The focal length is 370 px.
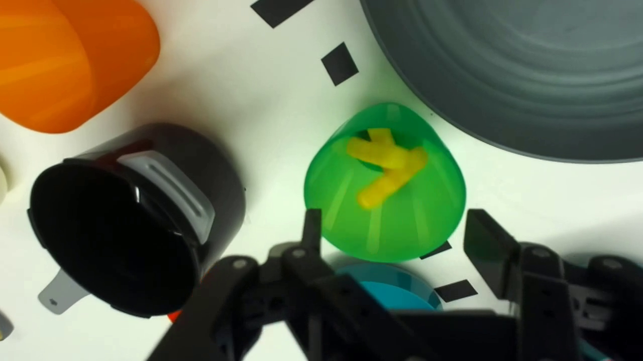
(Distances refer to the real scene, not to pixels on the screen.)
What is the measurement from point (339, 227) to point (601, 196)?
17.6 centimetres

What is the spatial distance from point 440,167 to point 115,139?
20.2cm

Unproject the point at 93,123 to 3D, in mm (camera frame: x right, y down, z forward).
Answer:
(-179, -45, 287)

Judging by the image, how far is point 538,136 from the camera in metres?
0.202

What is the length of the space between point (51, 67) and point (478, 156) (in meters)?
0.277

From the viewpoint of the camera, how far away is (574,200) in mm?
246

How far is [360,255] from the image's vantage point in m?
0.203

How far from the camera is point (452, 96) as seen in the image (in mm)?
204

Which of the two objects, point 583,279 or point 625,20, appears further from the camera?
point 625,20

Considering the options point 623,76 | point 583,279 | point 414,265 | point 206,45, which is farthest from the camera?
point 414,265

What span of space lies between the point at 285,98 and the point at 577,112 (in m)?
0.174

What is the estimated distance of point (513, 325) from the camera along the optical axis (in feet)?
0.297

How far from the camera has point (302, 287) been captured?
0.340 ft

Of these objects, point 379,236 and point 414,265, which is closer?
point 379,236

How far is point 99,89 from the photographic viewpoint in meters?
0.185

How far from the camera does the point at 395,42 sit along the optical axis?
0.191m

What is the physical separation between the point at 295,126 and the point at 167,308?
0.150m

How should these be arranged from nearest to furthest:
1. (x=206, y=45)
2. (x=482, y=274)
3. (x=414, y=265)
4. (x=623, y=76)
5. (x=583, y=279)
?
(x=583, y=279) → (x=482, y=274) → (x=623, y=76) → (x=206, y=45) → (x=414, y=265)

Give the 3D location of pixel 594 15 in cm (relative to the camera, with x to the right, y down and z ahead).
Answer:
(14.0, -8.6, 19.1)

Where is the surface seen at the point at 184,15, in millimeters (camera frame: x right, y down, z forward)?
(-88, -106, 234)

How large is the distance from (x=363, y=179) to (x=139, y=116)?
0.174 metres

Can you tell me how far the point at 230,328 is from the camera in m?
0.094

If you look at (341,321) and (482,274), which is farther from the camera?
(482,274)
